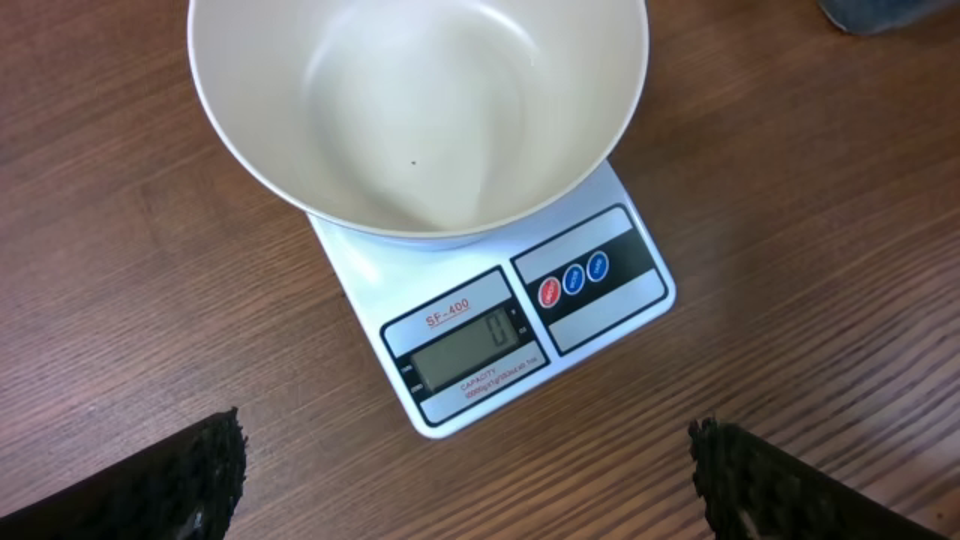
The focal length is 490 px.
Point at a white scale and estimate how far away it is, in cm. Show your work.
Pixel: (485, 314)
Opposite edges: (367, 333), (629, 196)
Apparent span = sqrt((629 - 367)^2 + (333 - 196)^2) = 296 px
Physical span: about 15.1 cm
Depth = focal length * physical span / apparent span = 490 * 15.1 / 296 = 25.0 cm
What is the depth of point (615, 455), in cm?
25.4
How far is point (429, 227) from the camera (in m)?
0.224
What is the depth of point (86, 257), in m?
0.254
